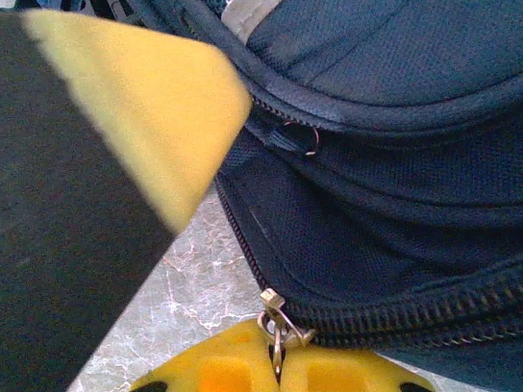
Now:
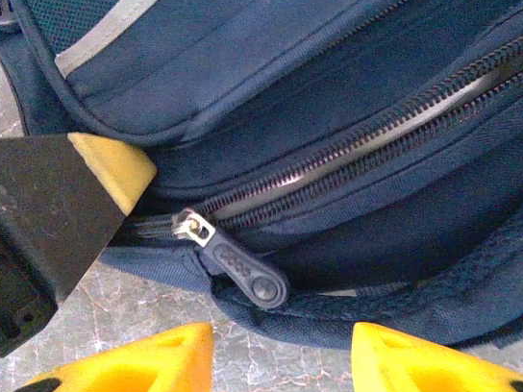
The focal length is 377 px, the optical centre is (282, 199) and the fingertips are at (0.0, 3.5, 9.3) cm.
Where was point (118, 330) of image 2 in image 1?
[192, 293]
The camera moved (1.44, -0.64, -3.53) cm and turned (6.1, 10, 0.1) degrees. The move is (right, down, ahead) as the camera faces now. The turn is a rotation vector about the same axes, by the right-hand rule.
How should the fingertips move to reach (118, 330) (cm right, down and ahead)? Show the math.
In image 1: (192, 293)
Lens distortion: small, but the shift is too small to rely on once the turn is undone
Depth ~ 21.3 cm
Right of the camera ~ -9.4 cm
Down from the camera ~ 7.5 cm
From the fingertips = (right, down, depth) - fingertips = (-9.4, 7.5, 21.3) - (0.0, 3.5, 9.3) = (-9.4, 4.0, 12.0) cm
Is that point where the fingertips would close? no
